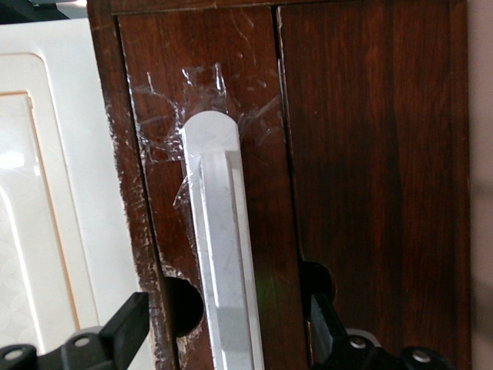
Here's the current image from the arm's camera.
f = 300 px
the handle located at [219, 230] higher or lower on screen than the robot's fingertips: higher
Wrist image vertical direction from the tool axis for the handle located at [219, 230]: up
